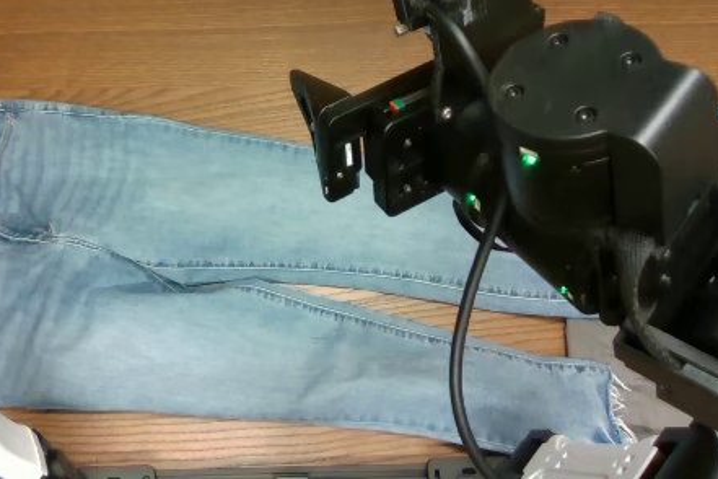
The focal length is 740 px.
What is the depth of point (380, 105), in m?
0.362
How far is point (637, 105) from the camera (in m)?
0.240
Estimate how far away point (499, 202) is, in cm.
34.3
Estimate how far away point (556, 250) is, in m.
0.308
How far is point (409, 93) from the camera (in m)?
0.364
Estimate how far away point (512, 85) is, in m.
0.264
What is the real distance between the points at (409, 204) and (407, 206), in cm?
0.1
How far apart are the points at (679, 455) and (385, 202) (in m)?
0.267
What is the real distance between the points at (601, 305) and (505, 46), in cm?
12.5
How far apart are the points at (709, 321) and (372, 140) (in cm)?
16.3
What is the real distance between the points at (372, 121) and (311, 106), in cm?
3.3
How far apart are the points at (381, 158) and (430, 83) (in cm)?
4.4
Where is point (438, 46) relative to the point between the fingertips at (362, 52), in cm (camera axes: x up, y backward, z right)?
0.5, -0.7, 4.9
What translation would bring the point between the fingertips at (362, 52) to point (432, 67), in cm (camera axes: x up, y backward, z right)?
-2.1, 7.8, 2.4
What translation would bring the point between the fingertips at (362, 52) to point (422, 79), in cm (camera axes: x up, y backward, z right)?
-2.8, 8.4, 1.8
